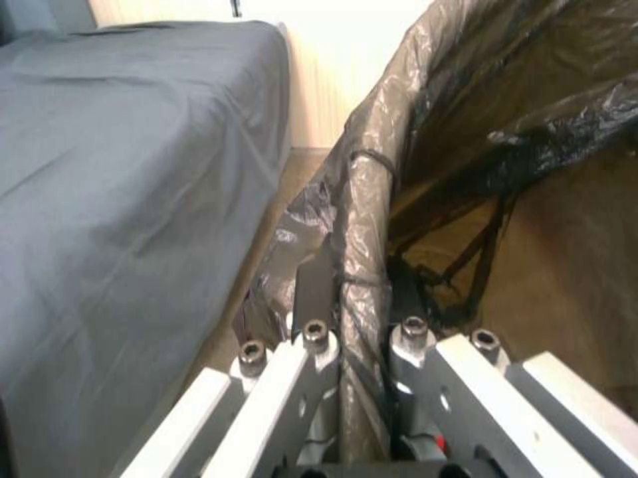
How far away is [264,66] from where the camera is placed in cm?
65.8

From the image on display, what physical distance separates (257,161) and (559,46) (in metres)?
0.49

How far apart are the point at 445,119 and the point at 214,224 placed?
1.216 ft

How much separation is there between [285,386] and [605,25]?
0.19 metres

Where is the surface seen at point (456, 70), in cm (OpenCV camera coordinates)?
(6.7, -6.3, 15.6)

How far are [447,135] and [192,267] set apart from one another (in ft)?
1.12

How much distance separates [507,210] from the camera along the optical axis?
0.727 feet

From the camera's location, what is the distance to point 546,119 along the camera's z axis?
182mm

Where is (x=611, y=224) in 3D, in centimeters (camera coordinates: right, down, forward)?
(17.2, -0.9, 18.9)

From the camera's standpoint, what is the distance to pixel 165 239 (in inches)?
15.10

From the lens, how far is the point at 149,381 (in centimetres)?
36.2

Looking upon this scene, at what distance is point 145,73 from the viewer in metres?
0.57

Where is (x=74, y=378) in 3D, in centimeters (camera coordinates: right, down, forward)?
(-21.0, 8.7, 28.1)

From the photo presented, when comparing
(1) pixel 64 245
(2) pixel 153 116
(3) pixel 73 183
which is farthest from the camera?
(2) pixel 153 116

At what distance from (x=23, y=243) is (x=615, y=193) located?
17.84 inches

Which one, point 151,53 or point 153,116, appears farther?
point 151,53

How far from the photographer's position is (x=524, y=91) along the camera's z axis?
0.18 meters

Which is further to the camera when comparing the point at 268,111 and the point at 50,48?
the point at 50,48

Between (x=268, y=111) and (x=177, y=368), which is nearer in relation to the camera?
(x=177, y=368)

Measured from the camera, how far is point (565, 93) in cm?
17.5

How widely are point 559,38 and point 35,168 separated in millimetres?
507

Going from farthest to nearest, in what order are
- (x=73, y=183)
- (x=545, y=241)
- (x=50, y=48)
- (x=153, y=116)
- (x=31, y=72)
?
(x=50, y=48) → (x=31, y=72) → (x=153, y=116) → (x=73, y=183) → (x=545, y=241)

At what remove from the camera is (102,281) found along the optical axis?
310 mm
